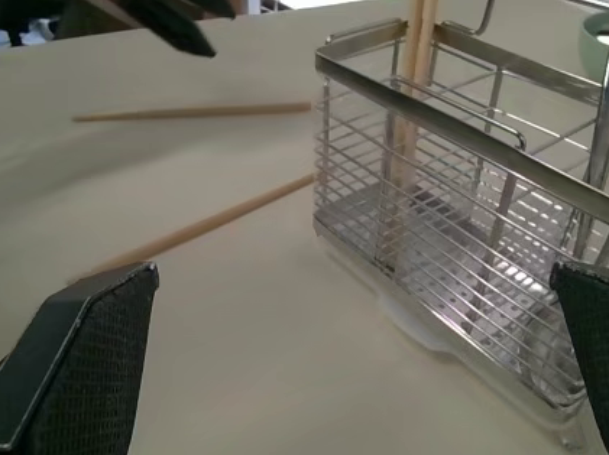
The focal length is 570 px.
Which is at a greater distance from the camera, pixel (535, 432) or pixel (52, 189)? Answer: pixel (52, 189)
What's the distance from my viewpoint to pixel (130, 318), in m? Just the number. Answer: 0.087
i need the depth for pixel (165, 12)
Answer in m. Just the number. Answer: 0.445
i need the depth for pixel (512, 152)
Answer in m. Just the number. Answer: 0.228
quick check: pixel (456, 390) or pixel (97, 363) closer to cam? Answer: pixel (97, 363)
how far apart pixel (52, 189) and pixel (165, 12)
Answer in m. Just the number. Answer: 0.168
